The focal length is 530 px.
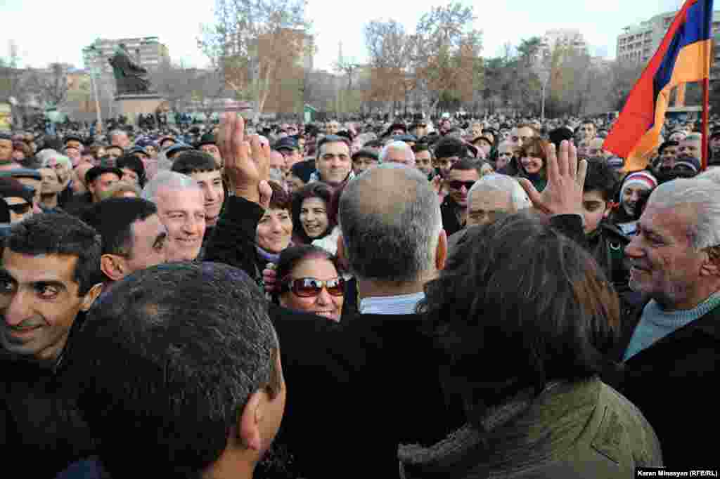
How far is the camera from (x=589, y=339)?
4.07ft

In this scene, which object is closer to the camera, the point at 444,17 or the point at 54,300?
the point at 54,300

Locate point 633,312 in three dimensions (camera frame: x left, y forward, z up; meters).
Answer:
(-1.26, 2.44, -0.34)

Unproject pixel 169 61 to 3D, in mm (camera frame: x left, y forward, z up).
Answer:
(26871, 74875, 25090)

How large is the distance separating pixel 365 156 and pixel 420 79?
2666 centimetres

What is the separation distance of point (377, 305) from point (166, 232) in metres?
1.45

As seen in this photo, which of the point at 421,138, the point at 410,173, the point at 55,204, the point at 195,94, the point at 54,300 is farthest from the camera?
the point at 195,94

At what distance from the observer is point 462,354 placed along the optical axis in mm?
1287

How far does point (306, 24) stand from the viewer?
32062 mm

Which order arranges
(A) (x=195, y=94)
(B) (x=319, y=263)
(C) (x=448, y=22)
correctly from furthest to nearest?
(A) (x=195, y=94), (C) (x=448, y=22), (B) (x=319, y=263)

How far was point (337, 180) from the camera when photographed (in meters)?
5.98

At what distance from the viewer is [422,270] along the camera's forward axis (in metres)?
1.60

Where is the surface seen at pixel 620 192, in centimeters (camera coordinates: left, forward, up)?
(-262, 536, 48)

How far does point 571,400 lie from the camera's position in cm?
124

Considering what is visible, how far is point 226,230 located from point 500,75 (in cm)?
6661

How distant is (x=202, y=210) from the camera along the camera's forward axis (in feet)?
10.8

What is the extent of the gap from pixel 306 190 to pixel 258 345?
131 inches

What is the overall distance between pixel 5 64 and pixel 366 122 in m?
33.7

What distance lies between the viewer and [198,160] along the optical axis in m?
4.29

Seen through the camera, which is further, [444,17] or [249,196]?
[444,17]

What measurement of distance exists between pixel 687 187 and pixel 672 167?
18.6 ft

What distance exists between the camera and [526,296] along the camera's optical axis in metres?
1.23

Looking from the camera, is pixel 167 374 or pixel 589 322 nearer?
pixel 167 374
